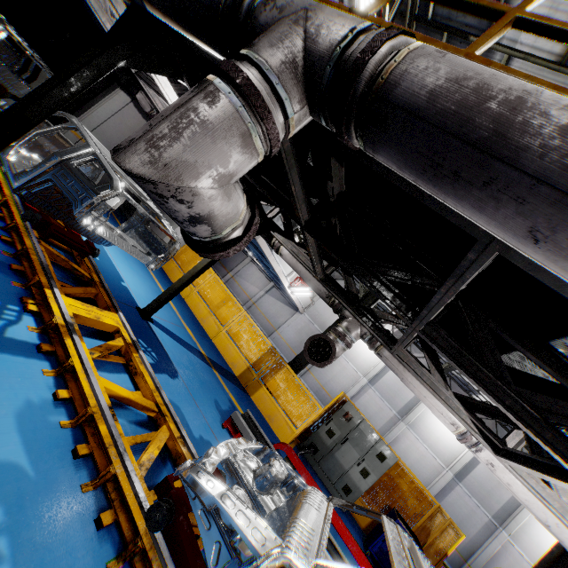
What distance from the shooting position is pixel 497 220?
1.10 m

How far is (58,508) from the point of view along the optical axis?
227 cm

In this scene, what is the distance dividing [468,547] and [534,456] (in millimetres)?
22632

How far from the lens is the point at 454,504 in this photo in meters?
19.1

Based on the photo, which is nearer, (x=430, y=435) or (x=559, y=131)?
(x=559, y=131)

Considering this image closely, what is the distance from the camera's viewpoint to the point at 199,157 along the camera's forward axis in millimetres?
1421

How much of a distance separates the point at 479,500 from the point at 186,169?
87.7 ft

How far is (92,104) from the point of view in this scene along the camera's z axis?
976cm

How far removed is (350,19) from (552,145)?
3.61 feet

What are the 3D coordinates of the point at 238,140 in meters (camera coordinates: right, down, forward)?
(-0.24, -0.74, 1.47)

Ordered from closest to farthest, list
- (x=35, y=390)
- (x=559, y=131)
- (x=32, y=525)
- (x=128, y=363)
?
(x=559, y=131)
(x=32, y=525)
(x=35, y=390)
(x=128, y=363)

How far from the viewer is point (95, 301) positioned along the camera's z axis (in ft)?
16.6

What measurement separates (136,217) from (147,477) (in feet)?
15.9

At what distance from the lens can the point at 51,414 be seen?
2797mm

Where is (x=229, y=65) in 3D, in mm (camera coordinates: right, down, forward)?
(-272, -1089, 1413)

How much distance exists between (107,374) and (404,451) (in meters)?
23.1

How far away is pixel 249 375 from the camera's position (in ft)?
29.4

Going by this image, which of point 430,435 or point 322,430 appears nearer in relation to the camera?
point 322,430

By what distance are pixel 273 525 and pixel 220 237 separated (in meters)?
2.77

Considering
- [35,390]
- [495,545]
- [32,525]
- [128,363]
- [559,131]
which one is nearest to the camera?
[559,131]

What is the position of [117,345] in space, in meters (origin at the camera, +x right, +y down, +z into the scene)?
(-2.53, 0.94, 4.31)

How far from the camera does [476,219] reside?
1.20m

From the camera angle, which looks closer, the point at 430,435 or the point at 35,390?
the point at 35,390
